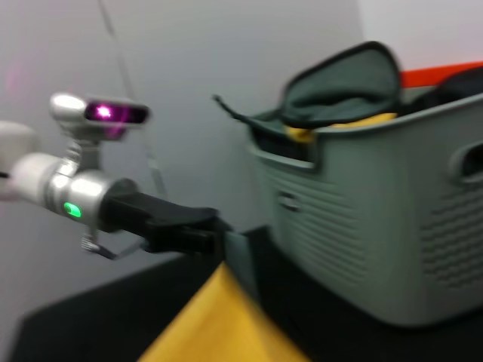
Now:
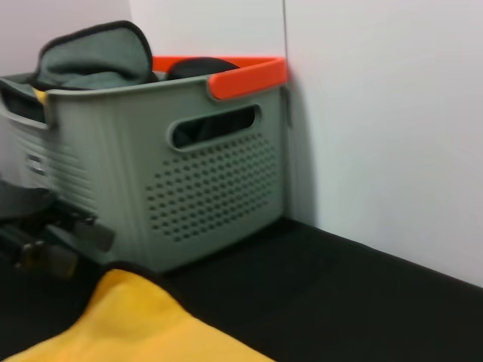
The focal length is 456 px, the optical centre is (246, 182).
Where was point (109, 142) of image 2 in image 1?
[383, 178]
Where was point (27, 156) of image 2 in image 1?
[277, 193]
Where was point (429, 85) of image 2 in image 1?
out of view
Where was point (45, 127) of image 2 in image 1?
[309, 165]
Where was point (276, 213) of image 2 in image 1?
out of view
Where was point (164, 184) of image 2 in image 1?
[445, 221]
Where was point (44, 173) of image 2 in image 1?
[298, 210]
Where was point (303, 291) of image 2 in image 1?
out of view
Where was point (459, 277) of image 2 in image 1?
out of view
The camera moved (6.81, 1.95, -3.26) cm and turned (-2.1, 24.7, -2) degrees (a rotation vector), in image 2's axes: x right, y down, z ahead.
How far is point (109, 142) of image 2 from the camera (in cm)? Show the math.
In image 1: (383, 178)
Lens distortion: small
With the camera's turn undone = (383, 178) rotated by (2.1, -24.7, 2) degrees = (182, 163)
Parallax in x = 182 - 109 = 73 px
Pixels from centre = 182 - 246 = -64 px
Depth = (focal length * move right - pixels from centre * move ahead) / parallax = (456 * 6.81 - (-64) * (-3.26)) / 73 = (3105.36 - 208.64) / 73 = 2896.72 / 73 = 39.7 cm
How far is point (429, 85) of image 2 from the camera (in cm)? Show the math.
In image 1: out of view, so can't triangulate
Depth by eye ≈ 41.2 cm
